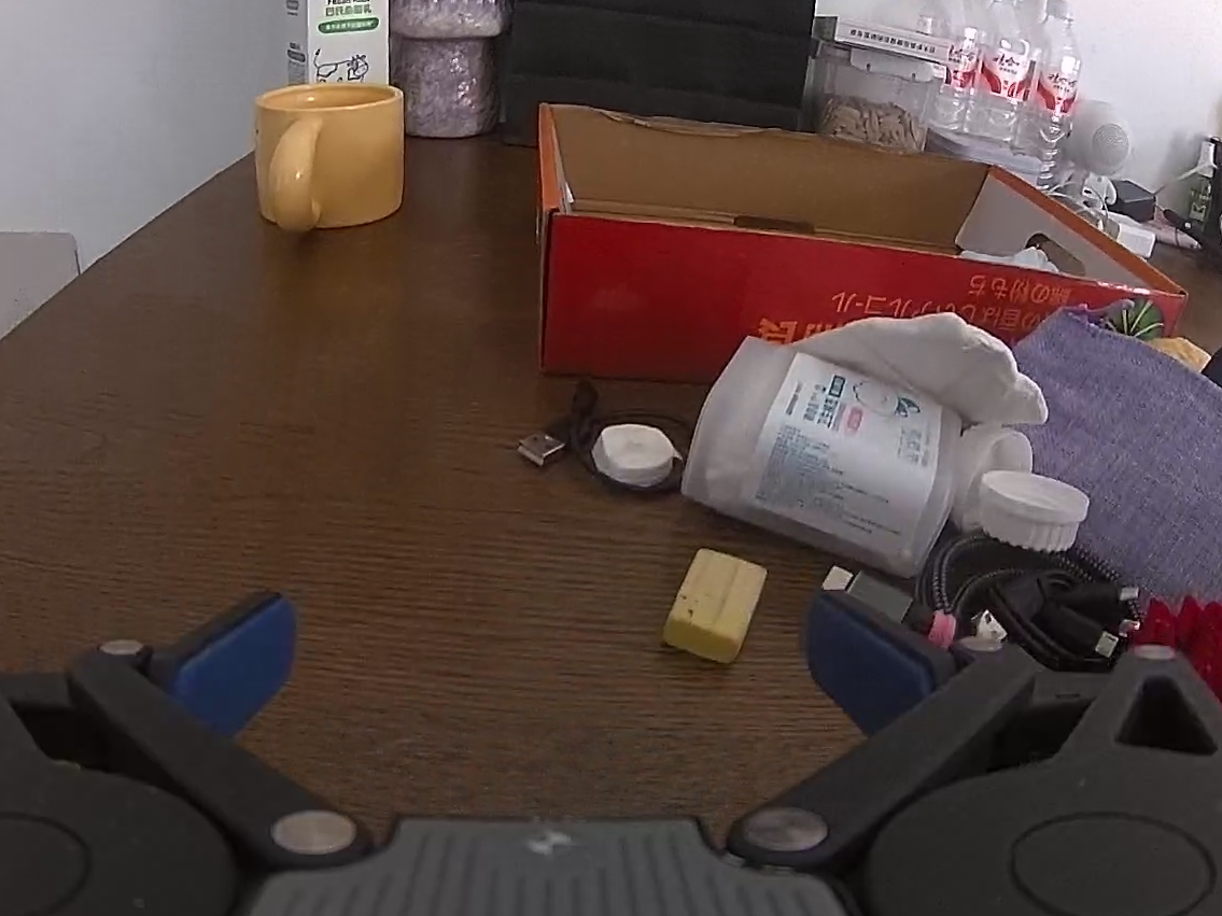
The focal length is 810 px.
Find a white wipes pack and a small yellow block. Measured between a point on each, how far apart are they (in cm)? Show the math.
White wipes pack: pixel (827, 452), depth ≈ 22.9 cm
Small yellow block: pixel (716, 605), depth ≈ 21.3 cm
Gap in the image plane ≈ 5.5 cm
Depth gap = 22.9 − 21.3 = 1.6 cm
Straight-line distance = √(gap in the image plane² + depth gap²) = √(5.5² + 1.6²) = 5.7 cm
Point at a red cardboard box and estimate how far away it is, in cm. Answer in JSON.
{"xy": [773, 285], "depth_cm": 30.9}
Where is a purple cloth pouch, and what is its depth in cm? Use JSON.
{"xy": [1171, 468], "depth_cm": 22.3}
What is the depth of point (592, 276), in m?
0.31
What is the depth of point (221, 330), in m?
0.35
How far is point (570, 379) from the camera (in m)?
0.33
